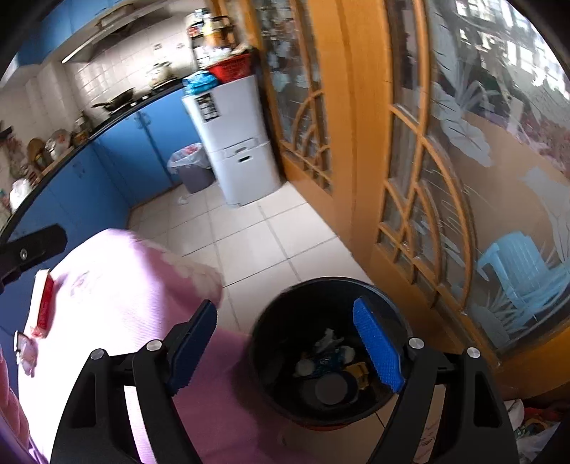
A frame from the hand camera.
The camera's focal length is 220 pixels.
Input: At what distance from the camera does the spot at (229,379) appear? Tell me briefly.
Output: The camera is 8.6 inches from the spot at (229,379).
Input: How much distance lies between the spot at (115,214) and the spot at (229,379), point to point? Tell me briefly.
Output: 63.1 inches
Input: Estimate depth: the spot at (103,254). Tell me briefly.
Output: Maybe 9.9 inches.
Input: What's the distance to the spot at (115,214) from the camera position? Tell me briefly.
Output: Looks like 49.0 inches.
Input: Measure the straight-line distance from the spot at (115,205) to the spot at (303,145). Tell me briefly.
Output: 56.2 inches
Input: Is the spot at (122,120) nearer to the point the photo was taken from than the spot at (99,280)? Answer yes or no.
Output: No
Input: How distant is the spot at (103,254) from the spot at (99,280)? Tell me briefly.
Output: Just about 2.2 inches.
